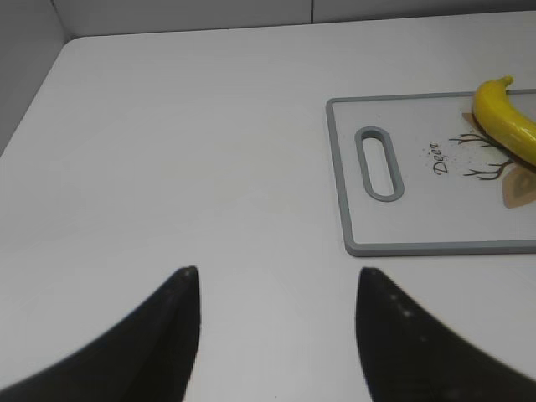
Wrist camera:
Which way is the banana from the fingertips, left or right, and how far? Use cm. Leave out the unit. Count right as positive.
24.5
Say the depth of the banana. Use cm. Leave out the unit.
43.4
